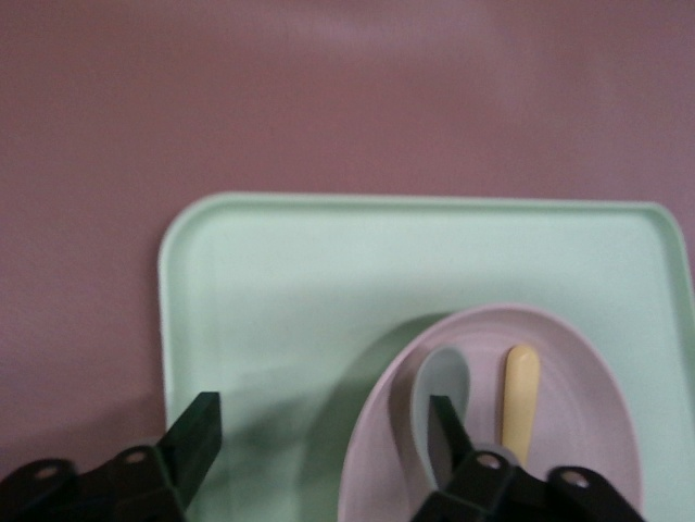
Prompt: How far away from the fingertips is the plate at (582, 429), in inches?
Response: 7.0 inches

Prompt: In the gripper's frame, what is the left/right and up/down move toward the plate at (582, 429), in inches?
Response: right: 5.9 inches and down: 1.7 inches

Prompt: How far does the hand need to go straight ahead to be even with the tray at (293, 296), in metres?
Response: 0.050 metres

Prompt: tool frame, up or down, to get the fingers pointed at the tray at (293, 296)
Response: up

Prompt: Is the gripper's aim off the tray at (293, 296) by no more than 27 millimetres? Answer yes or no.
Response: no

